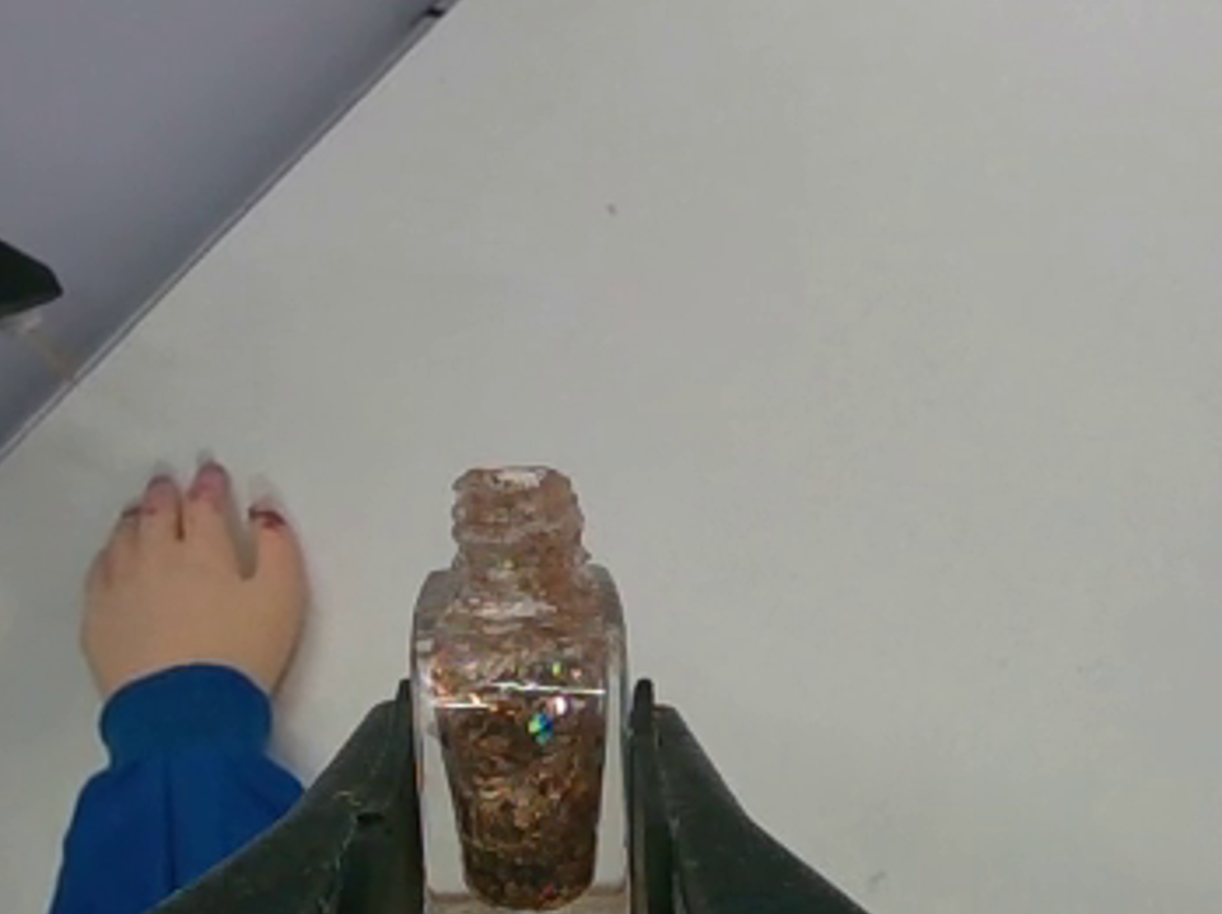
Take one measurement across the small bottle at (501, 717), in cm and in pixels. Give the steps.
Actual span ≈ 1.8 cm
Opposite edges: (414, 719), (624, 716)
Span in the image = √((624 − 414)² + (719 − 716)²) = 210 px
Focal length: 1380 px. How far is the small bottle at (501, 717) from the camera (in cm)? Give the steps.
Depth = focal length × actual span / span in the image = 1380 × 1.8 / 210 = 11.8 cm
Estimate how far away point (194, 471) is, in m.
0.628
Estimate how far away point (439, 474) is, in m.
0.572
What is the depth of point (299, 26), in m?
0.810
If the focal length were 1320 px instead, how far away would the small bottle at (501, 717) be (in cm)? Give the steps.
Depth = focal length × actual span / span in the image = 1320 × 1.8 / 210 = 11.3 cm
